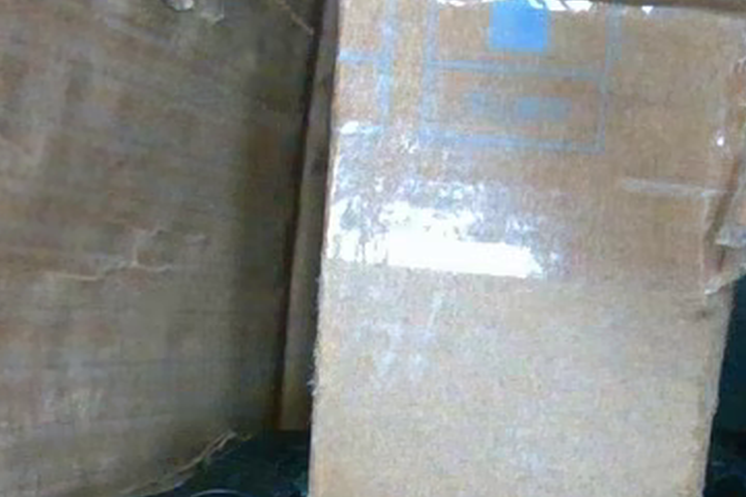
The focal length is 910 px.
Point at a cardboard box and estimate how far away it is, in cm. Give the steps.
Location: (575, 27)
Opposite edges: (321, 307), (725, 333)
Size in pixels = sqrt((725 - 321)^2 + (333 - 307)^2) = 405 px
Physical size: about 5.3 cm
Distance = focal length * physical size / size in pixels = 910 * 5.3 / 405 = 11.9 cm
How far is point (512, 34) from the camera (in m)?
0.114
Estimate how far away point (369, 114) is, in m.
0.118
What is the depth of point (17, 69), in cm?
10.4
